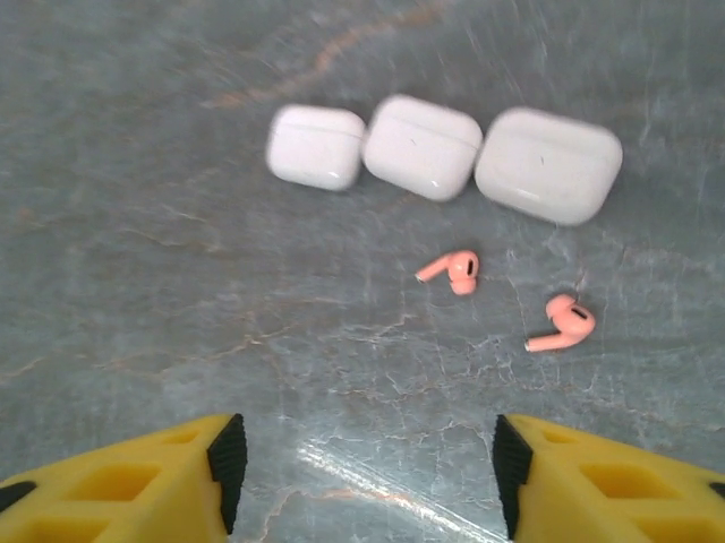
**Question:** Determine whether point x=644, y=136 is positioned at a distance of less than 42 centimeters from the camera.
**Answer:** yes

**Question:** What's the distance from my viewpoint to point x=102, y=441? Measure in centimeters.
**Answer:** 32.9

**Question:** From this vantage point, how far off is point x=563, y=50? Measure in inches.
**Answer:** 8.5

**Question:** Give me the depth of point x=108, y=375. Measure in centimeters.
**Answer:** 33.1

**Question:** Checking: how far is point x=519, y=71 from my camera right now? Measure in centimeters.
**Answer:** 22.3

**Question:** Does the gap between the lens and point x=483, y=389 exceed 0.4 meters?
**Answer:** no

